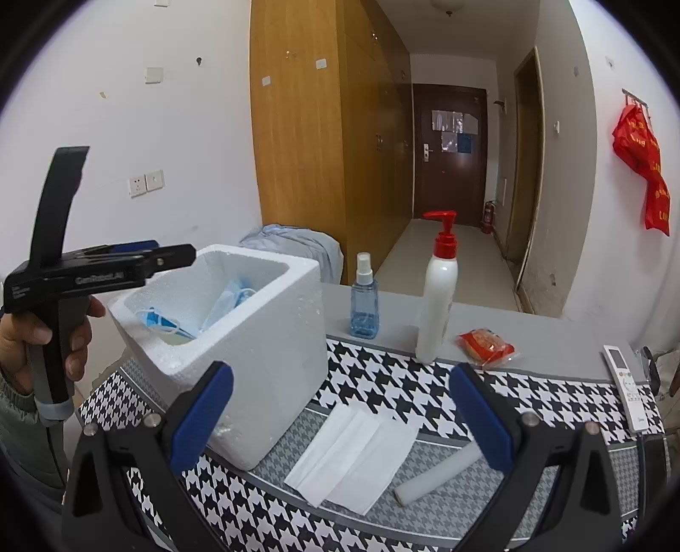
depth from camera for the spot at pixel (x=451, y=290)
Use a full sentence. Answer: The spot at pixel (x=451, y=290) sits 28.1 centimeters from the camera.
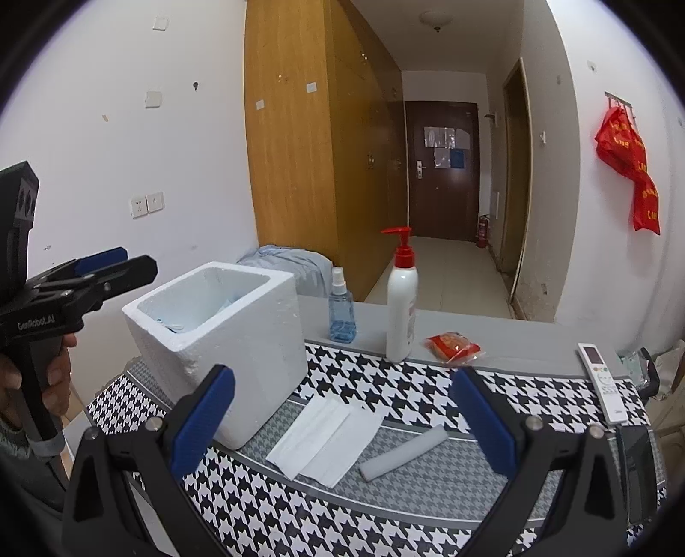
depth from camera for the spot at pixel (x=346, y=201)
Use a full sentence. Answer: The spot at pixel (x=346, y=201) sits 152.4 centimeters from the camera.
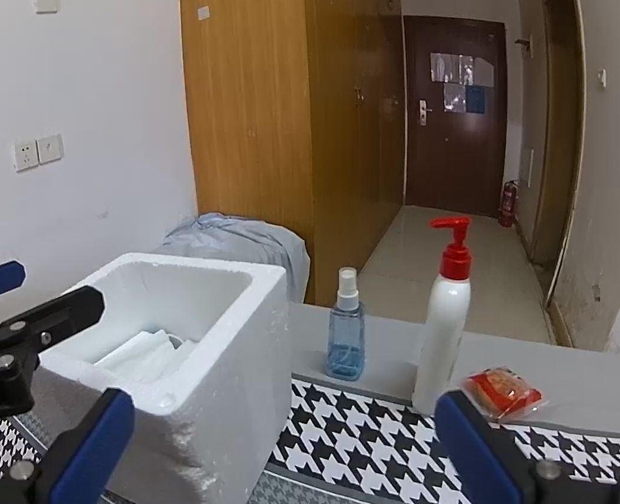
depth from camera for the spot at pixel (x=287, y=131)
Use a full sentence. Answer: The spot at pixel (x=287, y=131) sits 136.3 centimeters from the camera.
